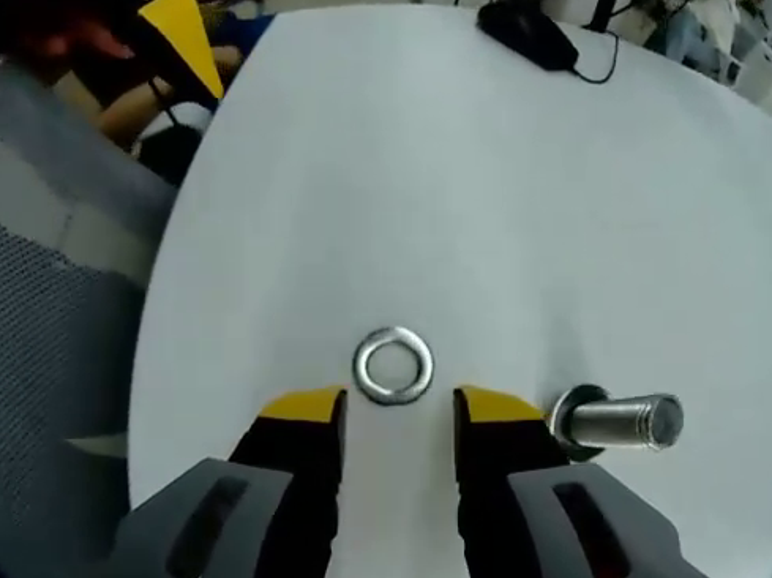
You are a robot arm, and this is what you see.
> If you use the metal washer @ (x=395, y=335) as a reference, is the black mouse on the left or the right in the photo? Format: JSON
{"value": "right"}
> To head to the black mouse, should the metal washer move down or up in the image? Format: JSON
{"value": "up"}
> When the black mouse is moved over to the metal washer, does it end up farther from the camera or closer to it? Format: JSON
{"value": "closer"}
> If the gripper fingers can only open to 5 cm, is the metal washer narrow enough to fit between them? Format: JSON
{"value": true}
